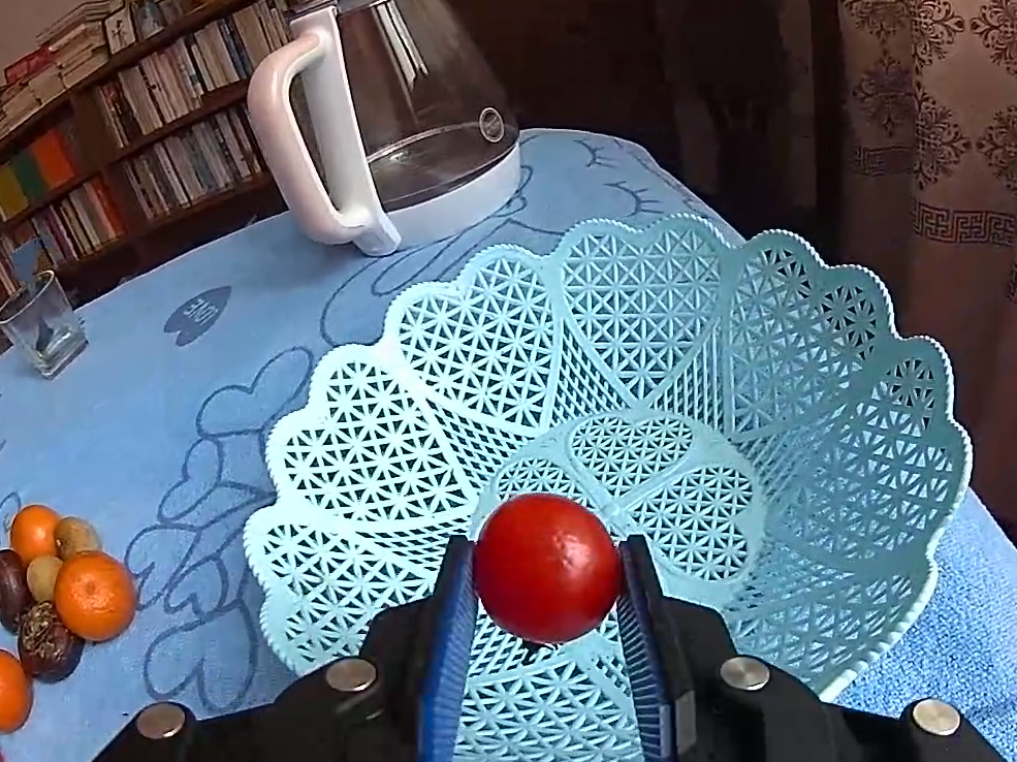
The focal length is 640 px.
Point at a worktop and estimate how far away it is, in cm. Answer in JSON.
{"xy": [157, 403], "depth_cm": 35.2}
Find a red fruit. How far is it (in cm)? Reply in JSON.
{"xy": [547, 570], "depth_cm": 10.9}
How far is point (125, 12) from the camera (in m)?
1.249
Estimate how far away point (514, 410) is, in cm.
25.9
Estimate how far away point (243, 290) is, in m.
0.444
